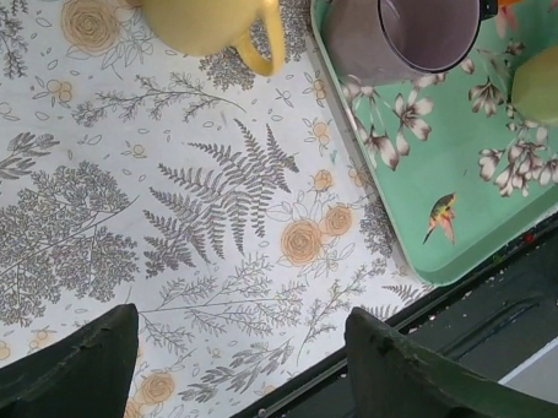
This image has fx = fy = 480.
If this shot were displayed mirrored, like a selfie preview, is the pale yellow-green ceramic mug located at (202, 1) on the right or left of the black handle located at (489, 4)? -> right
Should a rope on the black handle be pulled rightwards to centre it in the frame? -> no
